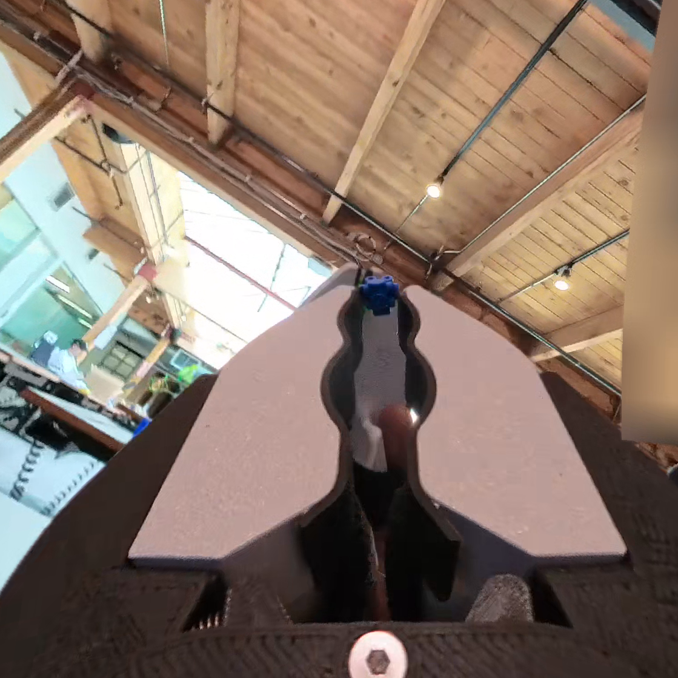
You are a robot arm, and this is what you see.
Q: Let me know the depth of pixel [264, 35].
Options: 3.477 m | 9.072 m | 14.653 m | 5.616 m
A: 3.477 m
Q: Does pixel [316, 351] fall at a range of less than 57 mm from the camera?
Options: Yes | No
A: No
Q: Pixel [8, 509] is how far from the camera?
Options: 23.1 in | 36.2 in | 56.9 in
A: 23.1 in
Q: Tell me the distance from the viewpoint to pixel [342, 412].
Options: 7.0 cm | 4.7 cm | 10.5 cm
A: 10.5 cm
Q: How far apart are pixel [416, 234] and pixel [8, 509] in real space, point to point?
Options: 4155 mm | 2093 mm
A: 4155 mm
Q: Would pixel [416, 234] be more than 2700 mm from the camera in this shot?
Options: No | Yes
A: Yes
